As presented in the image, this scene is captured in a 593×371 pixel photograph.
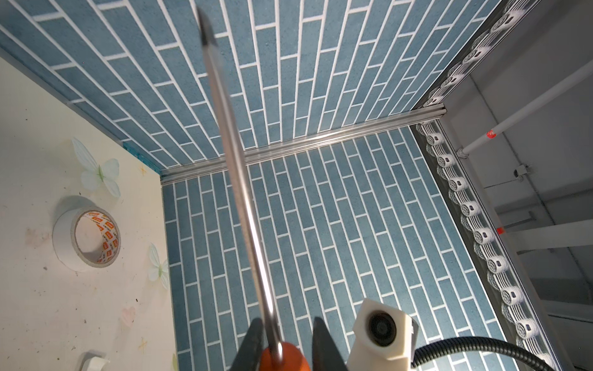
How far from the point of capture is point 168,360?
43.6cm

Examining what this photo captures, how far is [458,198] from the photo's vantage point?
69.8cm

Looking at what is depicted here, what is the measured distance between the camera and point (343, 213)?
66.3 centimetres

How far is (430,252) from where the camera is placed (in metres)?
0.636

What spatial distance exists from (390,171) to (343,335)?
48.0 cm

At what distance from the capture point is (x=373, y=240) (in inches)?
25.22

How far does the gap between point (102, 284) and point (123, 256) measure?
2.83 inches

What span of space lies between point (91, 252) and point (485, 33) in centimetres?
88.9

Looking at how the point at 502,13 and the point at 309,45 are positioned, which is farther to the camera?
the point at 502,13

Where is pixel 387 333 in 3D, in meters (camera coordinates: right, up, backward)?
(0.061, -0.093, -0.139)

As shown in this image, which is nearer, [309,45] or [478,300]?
[309,45]

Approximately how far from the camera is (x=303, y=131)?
2.264ft

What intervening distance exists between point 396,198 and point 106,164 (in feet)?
2.449

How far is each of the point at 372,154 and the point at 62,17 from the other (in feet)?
2.379

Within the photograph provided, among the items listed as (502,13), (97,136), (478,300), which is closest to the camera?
(97,136)

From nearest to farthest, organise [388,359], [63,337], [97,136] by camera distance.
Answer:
[388,359]
[63,337]
[97,136]

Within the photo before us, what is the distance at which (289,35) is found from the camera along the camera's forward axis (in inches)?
15.78

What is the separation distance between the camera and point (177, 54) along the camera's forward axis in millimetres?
367

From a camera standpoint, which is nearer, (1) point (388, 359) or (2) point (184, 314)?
(1) point (388, 359)

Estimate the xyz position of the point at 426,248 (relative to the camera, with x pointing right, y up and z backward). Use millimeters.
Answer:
(382, -176, -640)

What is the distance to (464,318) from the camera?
0.581 meters

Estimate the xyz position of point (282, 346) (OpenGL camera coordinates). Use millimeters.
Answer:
(-6, -59, -78)

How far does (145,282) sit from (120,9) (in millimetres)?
446
